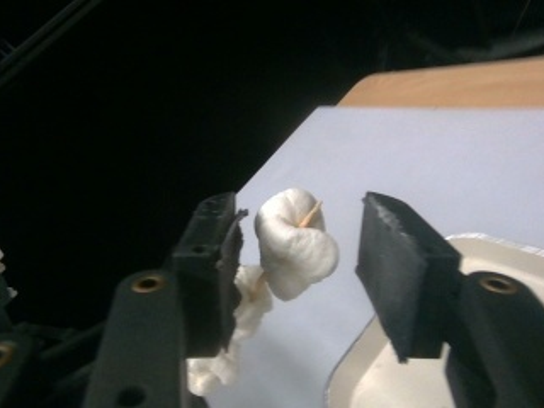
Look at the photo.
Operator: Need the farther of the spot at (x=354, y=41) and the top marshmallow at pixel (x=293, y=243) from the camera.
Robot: The spot at (x=354, y=41).
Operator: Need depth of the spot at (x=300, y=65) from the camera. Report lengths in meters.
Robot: 1.110 m.
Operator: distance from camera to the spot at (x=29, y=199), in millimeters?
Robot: 867 mm.
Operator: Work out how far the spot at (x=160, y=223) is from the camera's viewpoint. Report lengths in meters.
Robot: 0.987 m.
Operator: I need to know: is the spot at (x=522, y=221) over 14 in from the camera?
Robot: No.
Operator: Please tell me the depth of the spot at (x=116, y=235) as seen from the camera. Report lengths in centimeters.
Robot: 95.2 cm.
